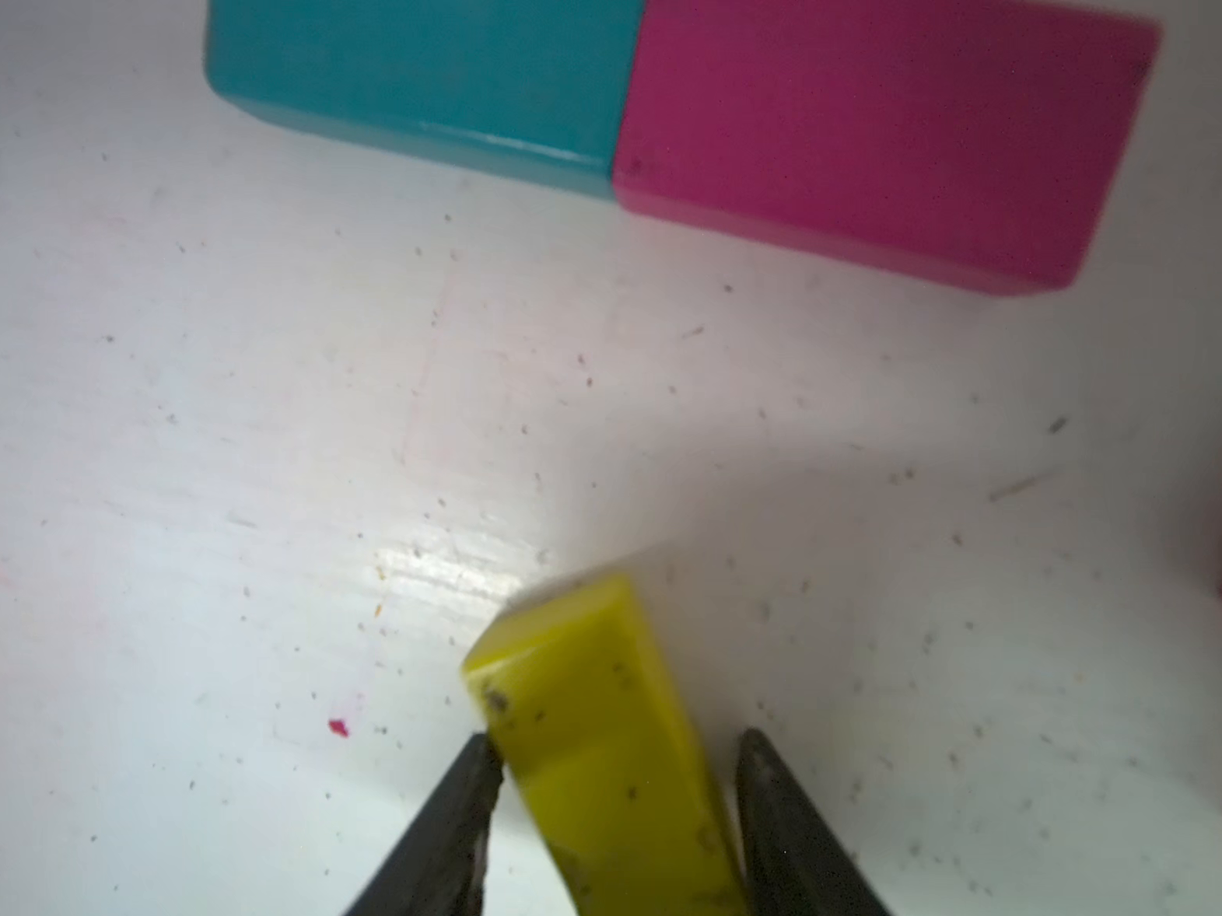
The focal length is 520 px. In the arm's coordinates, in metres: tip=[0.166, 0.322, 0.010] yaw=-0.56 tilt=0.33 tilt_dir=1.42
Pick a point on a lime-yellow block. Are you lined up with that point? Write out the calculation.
Lime-yellow block: at (585, 687)
Where the gripper would land: (606, 761)
Error right in the picture ≈ -0.002 m
Error up in the picture ≈ 0.021 m
Picture right, in the arm's axes = (cos(yaw), sin(yaw)) = (cos(-0.56), sin(-0.56)) = (0.847, -0.531)
Picture up, in the arm's axes = (-sin(yaw), cos(yaw)) = (0.531, 0.847)
Move = error right · picture right + error up · picture up = -0.002 · (0.847, -0.531) + 0.021 · (0.531, 0.847) = (0.009, 0.019) m
Target = tip + move = (0.166, 0.322) + (0.009, 0.019) = (0.175, 0.341) m
Distance to move = √(0.009² + 0.019²) = 0.021 m
Lined up (within 0.02 m)? 0.021 ≥ 0.02, so no
